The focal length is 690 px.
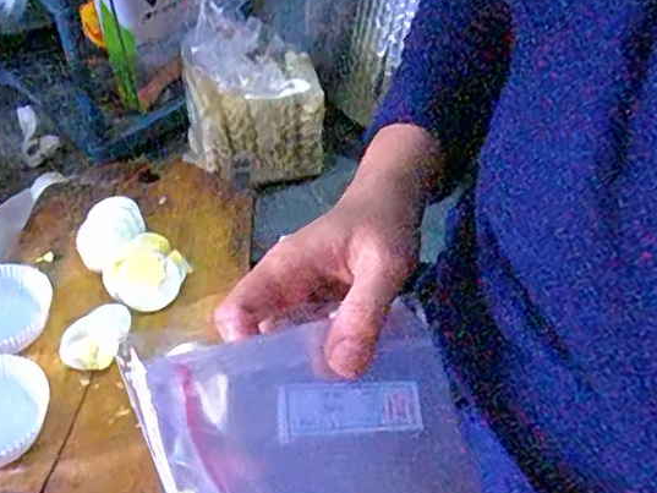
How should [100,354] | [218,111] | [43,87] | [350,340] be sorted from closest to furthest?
1. [350,340]
2. [100,354]
3. [218,111]
4. [43,87]

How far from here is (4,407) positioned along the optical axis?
36.9 centimetres

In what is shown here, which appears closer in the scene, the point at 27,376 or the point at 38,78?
the point at 27,376

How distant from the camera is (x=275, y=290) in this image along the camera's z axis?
30.8 cm

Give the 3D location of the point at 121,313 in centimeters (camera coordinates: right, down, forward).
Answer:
(-13.4, 4.4, 43.9)

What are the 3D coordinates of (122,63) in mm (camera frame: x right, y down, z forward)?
(-211, -189, 693)

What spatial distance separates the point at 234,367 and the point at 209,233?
0.818 ft

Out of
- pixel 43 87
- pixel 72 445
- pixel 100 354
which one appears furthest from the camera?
pixel 43 87

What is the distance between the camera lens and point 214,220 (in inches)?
20.41

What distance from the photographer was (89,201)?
533 mm

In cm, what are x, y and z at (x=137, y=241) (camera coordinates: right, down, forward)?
(-13.2, -0.3, 47.0)

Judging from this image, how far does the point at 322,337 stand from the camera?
0.30 m

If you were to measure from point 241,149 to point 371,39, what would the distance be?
0.551ft

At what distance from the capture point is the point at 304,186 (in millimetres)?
715

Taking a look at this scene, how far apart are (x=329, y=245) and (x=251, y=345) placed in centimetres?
6.4

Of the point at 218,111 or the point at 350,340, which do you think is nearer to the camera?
the point at 350,340

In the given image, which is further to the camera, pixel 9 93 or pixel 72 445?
pixel 9 93

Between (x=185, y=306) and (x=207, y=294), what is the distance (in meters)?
0.02

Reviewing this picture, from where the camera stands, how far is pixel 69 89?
28.35 inches

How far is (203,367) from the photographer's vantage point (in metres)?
0.27

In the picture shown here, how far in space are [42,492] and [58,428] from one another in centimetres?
4.0

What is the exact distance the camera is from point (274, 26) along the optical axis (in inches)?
29.10

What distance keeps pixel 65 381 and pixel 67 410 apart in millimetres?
24
